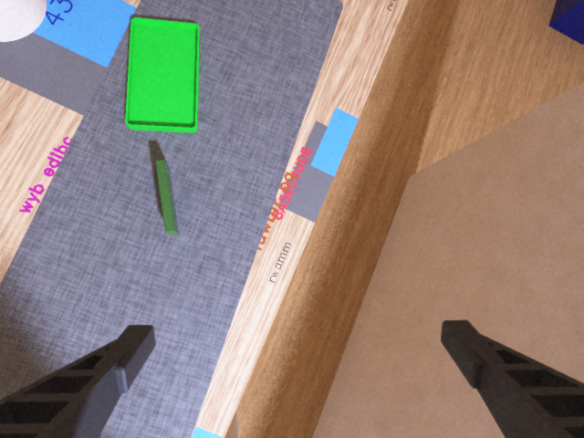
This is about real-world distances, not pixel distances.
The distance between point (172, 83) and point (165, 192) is 137 mm.
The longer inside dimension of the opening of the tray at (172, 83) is 125 mm.
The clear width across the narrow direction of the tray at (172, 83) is 71 mm.
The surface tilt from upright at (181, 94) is 90°.
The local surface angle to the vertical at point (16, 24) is 0°.
